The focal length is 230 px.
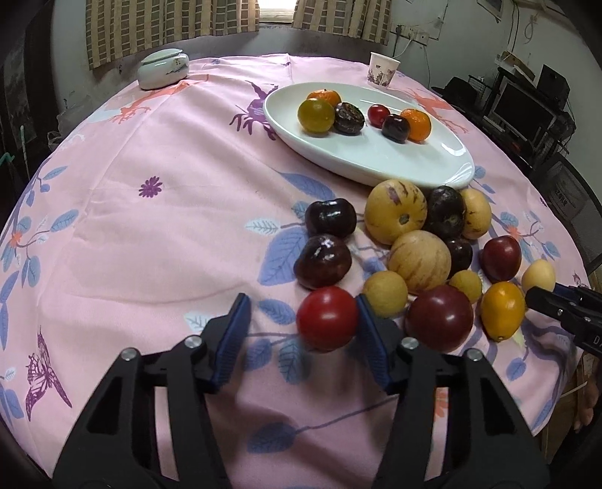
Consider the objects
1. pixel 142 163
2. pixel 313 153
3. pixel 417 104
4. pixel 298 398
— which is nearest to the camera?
pixel 298 398

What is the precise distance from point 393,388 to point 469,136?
479 millimetres

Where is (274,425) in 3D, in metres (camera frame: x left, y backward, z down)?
(0.012, -0.081, 0.086)

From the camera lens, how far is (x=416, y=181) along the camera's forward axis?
15.4cm

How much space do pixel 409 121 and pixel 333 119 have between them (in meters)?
0.111

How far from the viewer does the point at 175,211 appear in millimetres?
160

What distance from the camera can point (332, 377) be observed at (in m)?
0.102

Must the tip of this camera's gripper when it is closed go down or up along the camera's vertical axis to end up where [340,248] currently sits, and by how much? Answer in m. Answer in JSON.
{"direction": "up", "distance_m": 0.029}

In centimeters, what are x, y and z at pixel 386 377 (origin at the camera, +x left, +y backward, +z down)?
(-2.9, -6.5, 4.7)

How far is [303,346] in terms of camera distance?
11.2 cm

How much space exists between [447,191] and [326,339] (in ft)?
0.452

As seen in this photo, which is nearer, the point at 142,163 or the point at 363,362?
the point at 363,362

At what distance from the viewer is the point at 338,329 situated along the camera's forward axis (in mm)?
99

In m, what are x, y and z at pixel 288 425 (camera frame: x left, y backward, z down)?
(0.006, -0.080, 0.085)

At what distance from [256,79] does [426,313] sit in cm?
49.9

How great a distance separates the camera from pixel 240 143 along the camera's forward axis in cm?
21.8

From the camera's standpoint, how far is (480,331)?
0.116 meters

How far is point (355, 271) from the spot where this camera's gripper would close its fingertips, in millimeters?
39

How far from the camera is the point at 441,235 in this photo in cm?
15.2

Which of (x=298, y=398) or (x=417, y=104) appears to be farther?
(x=417, y=104)

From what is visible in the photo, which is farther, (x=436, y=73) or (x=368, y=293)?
(x=436, y=73)

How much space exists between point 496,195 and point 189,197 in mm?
366

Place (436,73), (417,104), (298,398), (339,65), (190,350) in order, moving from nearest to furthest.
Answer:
(190,350) → (298,398) → (417,104) → (339,65) → (436,73)

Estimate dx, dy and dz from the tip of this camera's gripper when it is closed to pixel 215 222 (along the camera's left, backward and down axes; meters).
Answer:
(0.061, -0.027, -0.046)

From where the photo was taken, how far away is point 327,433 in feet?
0.259

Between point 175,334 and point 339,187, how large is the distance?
0.534 feet

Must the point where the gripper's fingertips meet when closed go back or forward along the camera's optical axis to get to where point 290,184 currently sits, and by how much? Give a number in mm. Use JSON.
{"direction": "forward", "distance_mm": 47}
